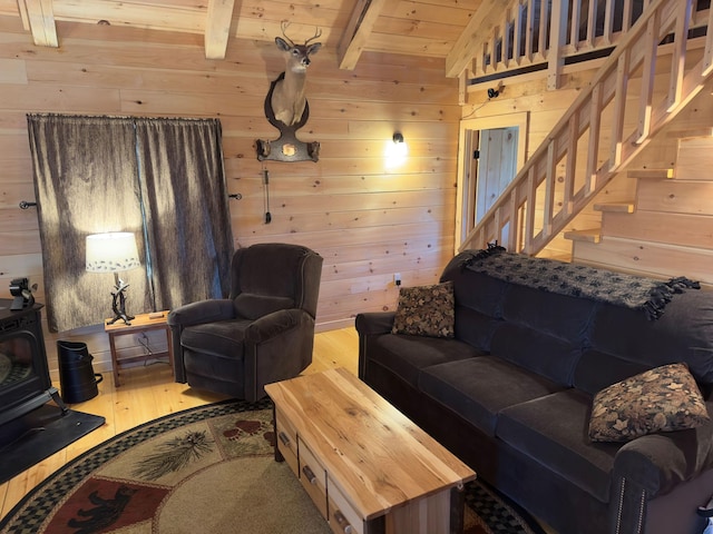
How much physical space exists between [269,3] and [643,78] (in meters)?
2.54

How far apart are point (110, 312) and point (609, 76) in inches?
142

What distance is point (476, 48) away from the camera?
4.65 metres

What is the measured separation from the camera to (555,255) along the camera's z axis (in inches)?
167

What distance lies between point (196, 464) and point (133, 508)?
39 cm

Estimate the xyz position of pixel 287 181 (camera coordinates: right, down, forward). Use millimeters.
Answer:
(-574, -714, 4375)

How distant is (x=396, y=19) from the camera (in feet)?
13.8

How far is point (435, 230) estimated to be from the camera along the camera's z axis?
204 inches

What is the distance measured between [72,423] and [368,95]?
11.0 feet

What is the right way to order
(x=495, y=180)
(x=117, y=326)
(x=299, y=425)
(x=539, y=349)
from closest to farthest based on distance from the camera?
(x=299, y=425) → (x=539, y=349) → (x=117, y=326) → (x=495, y=180)

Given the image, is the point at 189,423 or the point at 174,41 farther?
the point at 174,41

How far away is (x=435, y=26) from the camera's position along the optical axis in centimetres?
442

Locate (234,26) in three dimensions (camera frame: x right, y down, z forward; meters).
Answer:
(-0.90, -1.79, 3.87)

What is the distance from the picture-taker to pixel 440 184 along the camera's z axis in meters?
5.10

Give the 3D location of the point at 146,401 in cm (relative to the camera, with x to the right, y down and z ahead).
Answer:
(-139, 89, 345)

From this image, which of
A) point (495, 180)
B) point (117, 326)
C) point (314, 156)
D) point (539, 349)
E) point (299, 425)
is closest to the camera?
point (299, 425)

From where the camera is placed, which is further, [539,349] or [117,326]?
[117,326]

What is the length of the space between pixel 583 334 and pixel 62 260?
3.32 m

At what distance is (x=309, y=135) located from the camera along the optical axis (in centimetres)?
438

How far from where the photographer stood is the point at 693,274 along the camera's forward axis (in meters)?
2.59

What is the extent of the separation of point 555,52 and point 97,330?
4.00 metres

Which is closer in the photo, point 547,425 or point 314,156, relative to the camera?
point 547,425

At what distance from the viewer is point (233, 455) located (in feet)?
9.16
